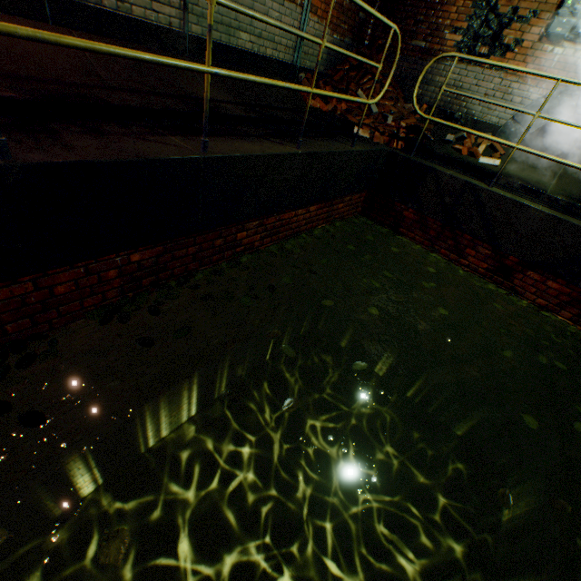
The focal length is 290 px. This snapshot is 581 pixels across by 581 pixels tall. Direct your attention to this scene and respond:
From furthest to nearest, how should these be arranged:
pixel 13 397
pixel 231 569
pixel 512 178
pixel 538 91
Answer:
1. pixel 538 91
2. pixel 512 178
3. pixel 231 569
4. pixel 13 397

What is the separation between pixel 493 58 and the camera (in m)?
5.24

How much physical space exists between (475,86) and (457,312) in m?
4.34

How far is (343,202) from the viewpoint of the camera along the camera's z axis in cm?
483

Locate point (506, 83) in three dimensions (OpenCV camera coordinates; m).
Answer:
(3.90, -3.74, 5.25)

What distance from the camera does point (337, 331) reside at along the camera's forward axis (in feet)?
22.9

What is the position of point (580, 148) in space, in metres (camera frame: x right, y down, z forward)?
(4.94, -2.42, 4.95)

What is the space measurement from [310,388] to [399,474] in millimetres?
2327

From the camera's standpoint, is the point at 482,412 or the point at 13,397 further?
the point at 482,412

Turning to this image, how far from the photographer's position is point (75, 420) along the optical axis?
295cm

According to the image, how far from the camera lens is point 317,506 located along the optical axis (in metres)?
5.06

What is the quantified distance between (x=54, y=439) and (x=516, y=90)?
8466 mm

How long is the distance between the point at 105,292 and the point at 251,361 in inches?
140

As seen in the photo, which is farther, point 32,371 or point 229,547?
point 229,547

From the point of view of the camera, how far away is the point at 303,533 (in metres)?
4.72

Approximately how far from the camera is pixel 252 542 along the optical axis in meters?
4.47

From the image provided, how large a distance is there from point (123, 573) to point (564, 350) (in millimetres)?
6761

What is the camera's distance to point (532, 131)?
511 centimetres

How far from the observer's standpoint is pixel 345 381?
21.9 ft

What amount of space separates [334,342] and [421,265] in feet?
9.38

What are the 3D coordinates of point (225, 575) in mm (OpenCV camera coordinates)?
(-922, 4041, 4125)

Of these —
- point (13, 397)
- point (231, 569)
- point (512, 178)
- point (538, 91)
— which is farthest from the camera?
point (538, 91)

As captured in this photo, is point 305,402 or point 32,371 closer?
point 32,371
